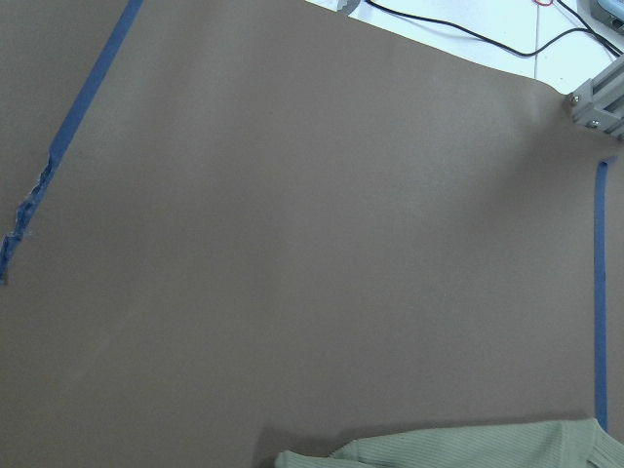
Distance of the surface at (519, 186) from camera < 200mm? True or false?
false

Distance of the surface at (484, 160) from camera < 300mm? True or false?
false

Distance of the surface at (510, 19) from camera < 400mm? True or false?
false

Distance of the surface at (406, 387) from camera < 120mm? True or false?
false

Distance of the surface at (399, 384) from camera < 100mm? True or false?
false

